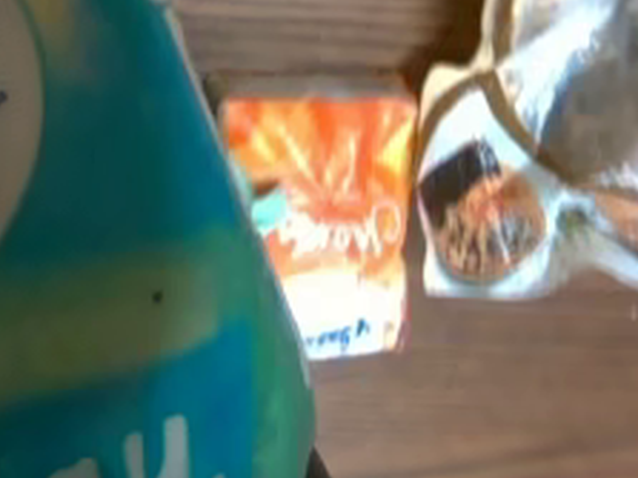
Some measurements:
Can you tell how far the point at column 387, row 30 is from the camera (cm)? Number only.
26
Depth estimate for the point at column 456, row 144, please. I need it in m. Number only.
0.26
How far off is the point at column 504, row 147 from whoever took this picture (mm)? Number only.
265
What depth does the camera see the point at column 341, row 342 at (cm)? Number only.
26
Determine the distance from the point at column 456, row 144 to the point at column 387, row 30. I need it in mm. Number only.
36
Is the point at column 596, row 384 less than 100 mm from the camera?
no
